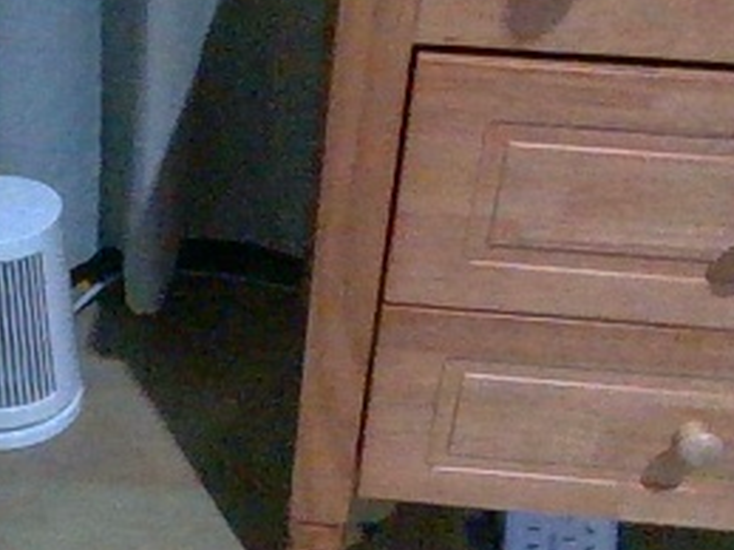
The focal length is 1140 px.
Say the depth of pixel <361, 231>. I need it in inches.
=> 24.0
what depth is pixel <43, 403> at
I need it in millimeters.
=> 875
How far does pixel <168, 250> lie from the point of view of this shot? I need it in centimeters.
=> 100.7
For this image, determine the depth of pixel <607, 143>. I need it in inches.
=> 23.4
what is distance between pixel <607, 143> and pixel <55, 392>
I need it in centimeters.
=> 49.2
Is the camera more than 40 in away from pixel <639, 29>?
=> no
